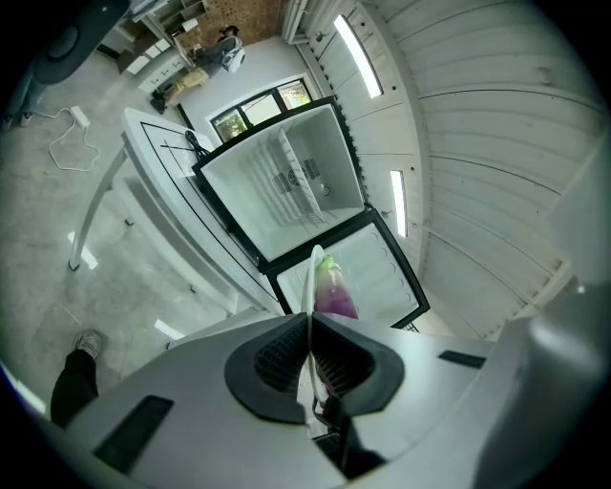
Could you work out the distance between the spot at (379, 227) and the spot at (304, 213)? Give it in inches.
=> roughly 14.0 inches
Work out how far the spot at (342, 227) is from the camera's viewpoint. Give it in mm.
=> I'd say 497 millimetres.
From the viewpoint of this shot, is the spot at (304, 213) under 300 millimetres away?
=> no
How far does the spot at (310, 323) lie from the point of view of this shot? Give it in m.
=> The depth is 0.100 metres.
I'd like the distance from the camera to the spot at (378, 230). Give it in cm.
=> Approximately 47.5 centimetres.
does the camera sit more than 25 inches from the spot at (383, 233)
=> no
